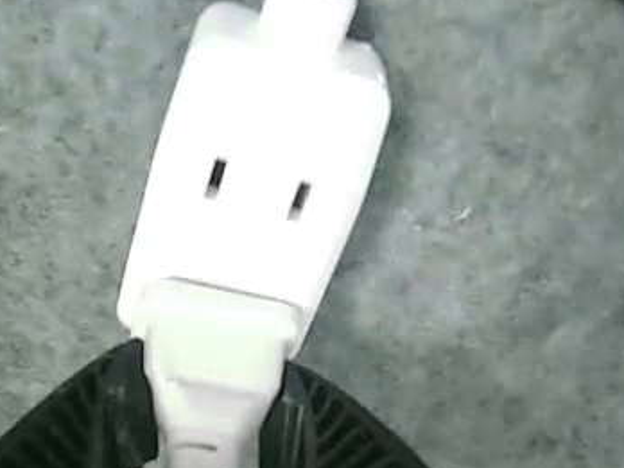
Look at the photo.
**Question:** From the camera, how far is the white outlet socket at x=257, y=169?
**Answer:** 0.109 m

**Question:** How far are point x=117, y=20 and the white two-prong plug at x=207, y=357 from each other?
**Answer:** 0.052 m

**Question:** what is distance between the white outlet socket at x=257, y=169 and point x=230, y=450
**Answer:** 0.040 m

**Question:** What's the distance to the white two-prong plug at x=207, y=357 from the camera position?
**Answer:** 0.115 m

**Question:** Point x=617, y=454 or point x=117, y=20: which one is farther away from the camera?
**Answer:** point x=617, y=454

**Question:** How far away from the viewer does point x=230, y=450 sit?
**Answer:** 0.114 m

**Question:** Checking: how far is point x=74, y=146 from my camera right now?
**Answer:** 0.130 m

